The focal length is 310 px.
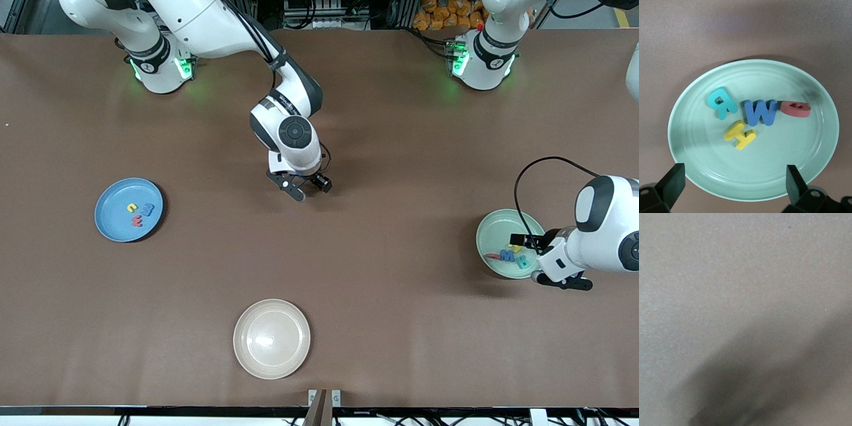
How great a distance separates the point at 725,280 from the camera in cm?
14.1

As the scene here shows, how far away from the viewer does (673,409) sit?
157mm

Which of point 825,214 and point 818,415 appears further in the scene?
point 818,415

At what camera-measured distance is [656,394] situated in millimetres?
156

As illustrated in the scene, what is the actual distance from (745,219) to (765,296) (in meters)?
0.034

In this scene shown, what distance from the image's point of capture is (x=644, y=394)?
0.512ft

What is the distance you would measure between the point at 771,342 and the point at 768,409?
0.116 feet

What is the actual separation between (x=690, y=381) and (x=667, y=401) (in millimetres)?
16

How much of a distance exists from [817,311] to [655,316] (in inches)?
2.92

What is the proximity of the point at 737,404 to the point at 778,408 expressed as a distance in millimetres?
21

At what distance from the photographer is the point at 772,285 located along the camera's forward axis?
0.140 metres

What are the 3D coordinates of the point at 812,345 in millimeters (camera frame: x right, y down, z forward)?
(32, 12, 144)

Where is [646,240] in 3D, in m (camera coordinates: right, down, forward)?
(-0.042, -0.034, 0.140)

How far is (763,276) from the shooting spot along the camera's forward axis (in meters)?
0.139

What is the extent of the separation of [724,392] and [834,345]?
58 millimetres

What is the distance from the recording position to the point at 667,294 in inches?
5.69

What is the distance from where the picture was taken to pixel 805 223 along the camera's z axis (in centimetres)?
13.2

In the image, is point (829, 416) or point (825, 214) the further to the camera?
point (829, 416)

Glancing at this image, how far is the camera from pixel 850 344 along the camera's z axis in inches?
5.62

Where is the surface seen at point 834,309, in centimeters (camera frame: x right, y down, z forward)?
(4.1, -0.5, 14.0)
